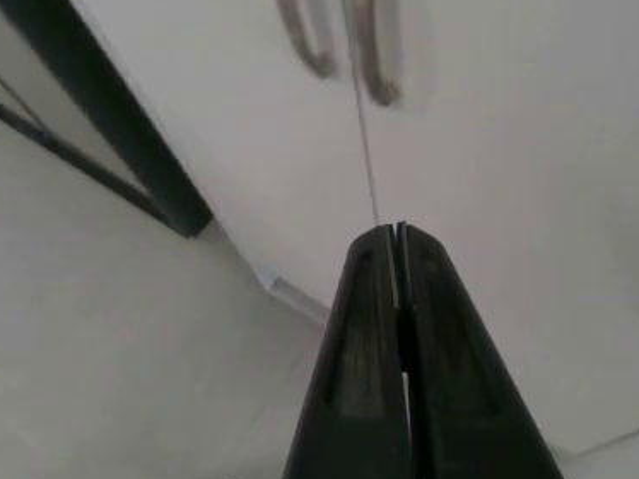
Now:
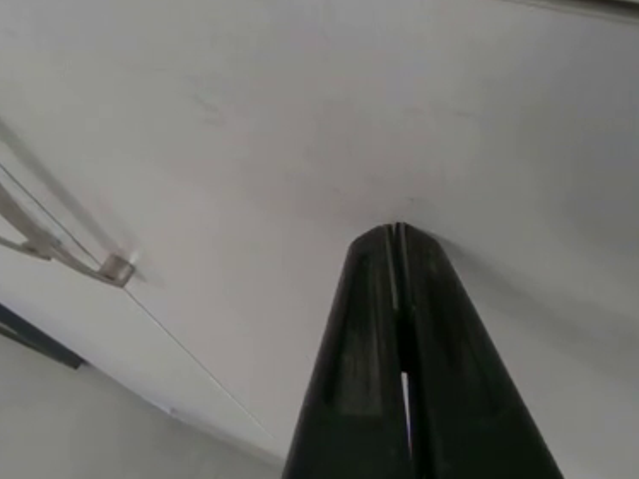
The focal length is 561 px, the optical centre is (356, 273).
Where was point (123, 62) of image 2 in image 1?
out of view
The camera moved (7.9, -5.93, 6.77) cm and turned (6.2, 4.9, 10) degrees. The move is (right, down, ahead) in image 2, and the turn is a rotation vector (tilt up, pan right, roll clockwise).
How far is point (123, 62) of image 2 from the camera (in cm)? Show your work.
Same point in image 1: out of view, so can't triangulate
Estimated depth ≈ 14.1 cm
